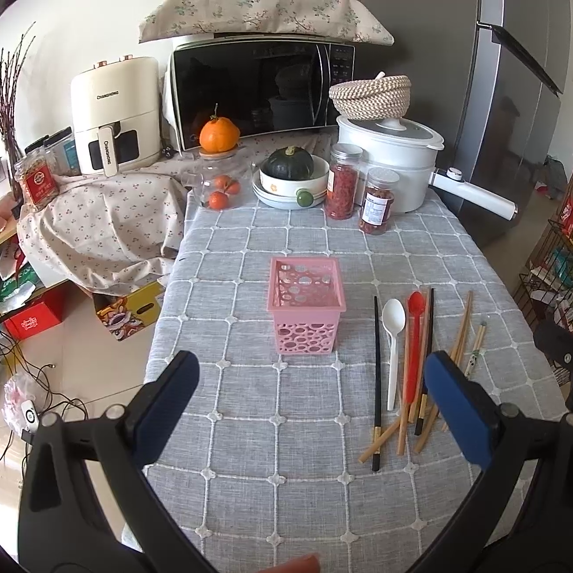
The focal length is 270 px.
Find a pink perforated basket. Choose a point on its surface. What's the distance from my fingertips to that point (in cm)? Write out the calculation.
Where the fingertips would meet: at (310, 348), depth ~ 13.1 cm
Pink perforated basket: at (306, 297), depth ~ 34.7 cm
Ahead = object depth - fingertip depth = 34.7 - 13.1 = 21.6 cm
Right of the fingertips ~ -0.5 cm
Down from the fingertips ~ -0.9 cm
Straight-line distance = sqrt(ahead**2 + right**2 + down**2) = sqrt(21.6**2 + (-0.5)**2 + (-0.9)**2) = 21.6 cm
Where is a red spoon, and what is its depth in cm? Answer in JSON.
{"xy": [416, 301], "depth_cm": 39.3}
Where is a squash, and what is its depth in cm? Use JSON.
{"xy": [289, 164], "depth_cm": 50.9}
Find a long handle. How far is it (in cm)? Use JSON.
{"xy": [394, 351], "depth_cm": 32.3}
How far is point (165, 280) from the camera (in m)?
0.65
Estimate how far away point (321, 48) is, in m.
0.48
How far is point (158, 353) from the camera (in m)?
0.31
